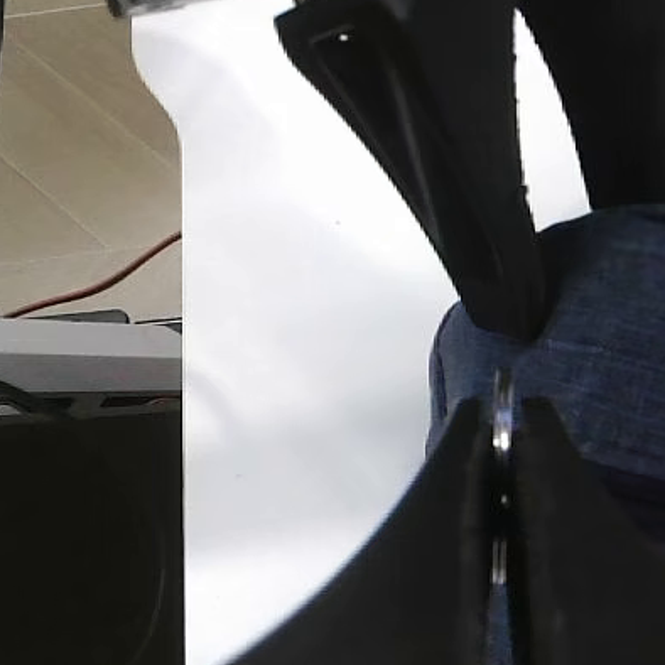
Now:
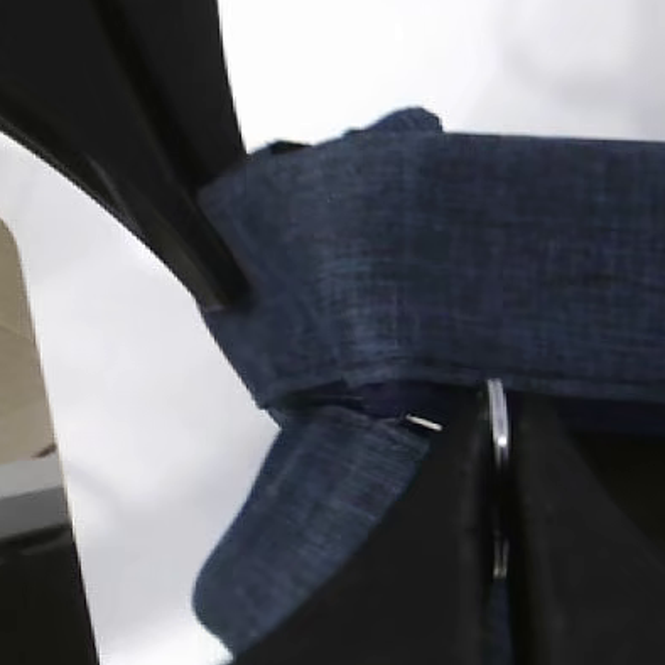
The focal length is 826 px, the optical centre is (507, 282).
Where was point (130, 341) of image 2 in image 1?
[276, 270]
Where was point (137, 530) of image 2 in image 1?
[248, 453]
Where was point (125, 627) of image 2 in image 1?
[218, 541]
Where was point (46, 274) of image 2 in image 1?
[204, 180]
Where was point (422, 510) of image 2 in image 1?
on the gripper
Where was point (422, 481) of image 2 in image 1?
on the gripper
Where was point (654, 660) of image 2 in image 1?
on the gripper
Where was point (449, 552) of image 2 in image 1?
on the gripper
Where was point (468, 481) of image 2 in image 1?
on the gripper
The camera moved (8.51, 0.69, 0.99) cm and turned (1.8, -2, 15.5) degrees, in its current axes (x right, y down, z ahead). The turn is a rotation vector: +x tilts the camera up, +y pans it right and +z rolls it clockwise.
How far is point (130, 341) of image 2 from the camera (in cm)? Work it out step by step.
Match in image 1: (276, 270)
Lens distortion: small
Without the rotation = (276, 270) rotated by (-1.8, 2, -15.5) degrees = (315, 353)
Disparity in x = 315 - 130 = 185 px
Pixels from centre = 315 - 507 = -192 px
Depth = (focal length * move right - pixels from centre * move ahead) / disparity = (826 * 8.51 - (-192) * 0.99) / 185 = (7029.26 - (-190.08)) / 185 = 7219.34 / 185 = 39.0 cm
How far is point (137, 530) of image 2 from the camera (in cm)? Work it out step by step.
Match in image 1: (248, 453)
Lens distortion: small
Without the rotation = (248, 453) rotated by (-1.8, 2, -15.5) degrees = (335, 538)
Disparity in x = 335 - 137 = 198 px
Pixels from centre = 335 - 507 = -172 px
Depth = (focal length * move right - pixels from centre * move ahead) / disparity = (826 * 8.51 - (-172) * 0.99) / 198 = (7029.26 - (-170.28)) / 198 = 7199.54 / 198 = 36.4 cm
